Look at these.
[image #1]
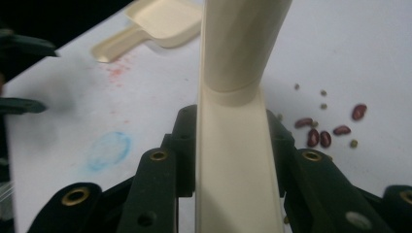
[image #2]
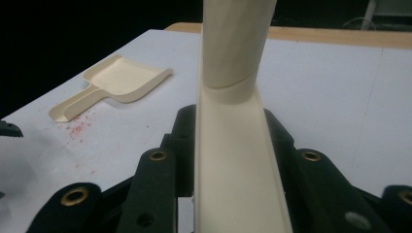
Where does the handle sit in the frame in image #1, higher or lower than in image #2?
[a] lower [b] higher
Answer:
b
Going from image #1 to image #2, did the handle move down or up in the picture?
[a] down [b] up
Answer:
a
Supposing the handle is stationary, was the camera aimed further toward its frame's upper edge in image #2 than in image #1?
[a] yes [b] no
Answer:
a
